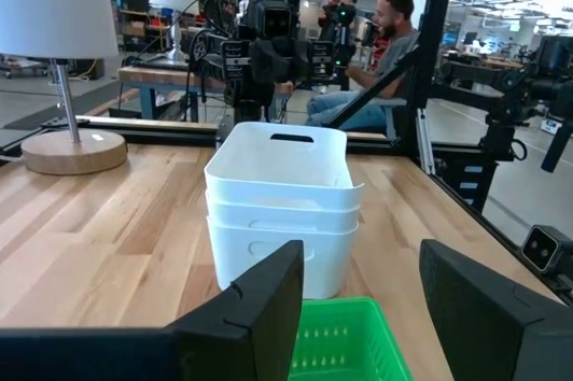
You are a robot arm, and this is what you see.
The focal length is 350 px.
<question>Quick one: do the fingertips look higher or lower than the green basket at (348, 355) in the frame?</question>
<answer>Higher.</answer>
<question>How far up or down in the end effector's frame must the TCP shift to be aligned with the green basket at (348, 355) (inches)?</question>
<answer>5.6 inches down.</answer>
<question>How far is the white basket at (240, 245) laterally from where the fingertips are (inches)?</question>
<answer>3.7 inches to the left.</answer>
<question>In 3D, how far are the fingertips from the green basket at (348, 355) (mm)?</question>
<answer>~177 millimetres.</answer>
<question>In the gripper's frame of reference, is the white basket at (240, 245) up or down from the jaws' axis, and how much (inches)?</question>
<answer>3.5 inches down.</answer>
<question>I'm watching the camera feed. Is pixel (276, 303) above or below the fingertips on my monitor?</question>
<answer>Below.</answer>
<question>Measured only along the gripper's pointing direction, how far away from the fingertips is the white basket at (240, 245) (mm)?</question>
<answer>~174 millimetres.</answer>
